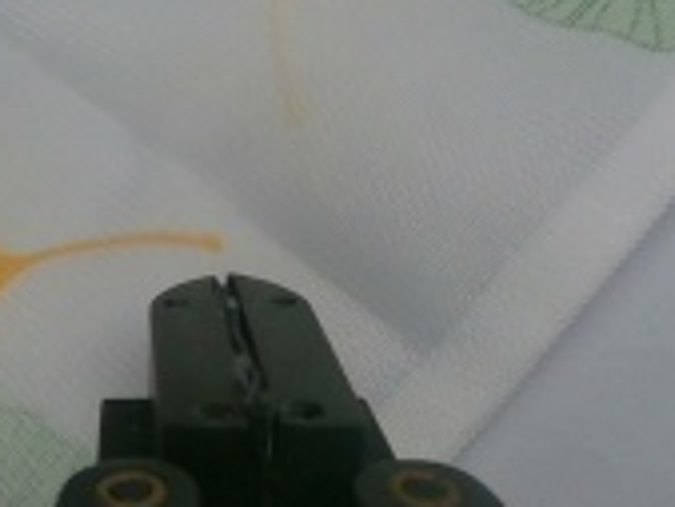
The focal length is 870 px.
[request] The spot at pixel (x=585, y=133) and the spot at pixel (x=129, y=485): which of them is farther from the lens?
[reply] the spot at pixel (x=585, y=133)
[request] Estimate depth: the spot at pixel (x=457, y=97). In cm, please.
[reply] 13.0 cm
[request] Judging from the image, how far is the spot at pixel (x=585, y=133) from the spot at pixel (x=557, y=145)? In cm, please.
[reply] 0.4 cm
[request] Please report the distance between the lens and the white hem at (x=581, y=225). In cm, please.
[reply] 12.2 cm
